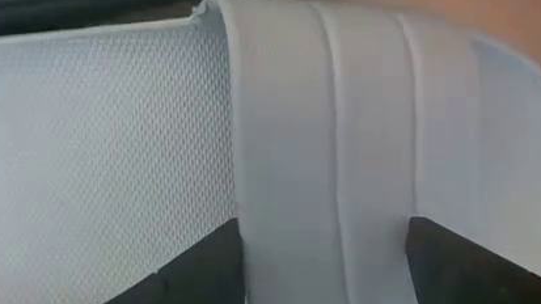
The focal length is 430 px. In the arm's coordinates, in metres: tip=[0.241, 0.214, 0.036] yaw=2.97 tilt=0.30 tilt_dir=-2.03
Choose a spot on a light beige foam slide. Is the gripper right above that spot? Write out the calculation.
Light beige foam slide: pixel (312, 165)
Where the gripper would land: (338, 235)
Error right in the picture ≈ -0.007 m
Error up in the picture ≈ 0.018 m
Picture right, in the arm's axes = (cos(yaw), sin(yaw)) = (cos(2.97), sin(2.97)) = (-0.985, 0.171)
Picture up, in the arm's axes = (-sin(yaw), cos(yaw)) = (-0.171, -0.985)
Move = error right · picture right + error up · picture up = -0.007 · (-0.985, 0.171) + 0.018 · (-0.171, -0.985) = (0.004, -0.019) m
Target = tip + move = (0.241, 0.214) + (0.004, -0.019) = (0.245, 0.195) m
Distance to move = √(0.004² + (-0.019)²) = 0.019 m
Lined up (within 0.02 m)? 0.019 < 0.02, so yes
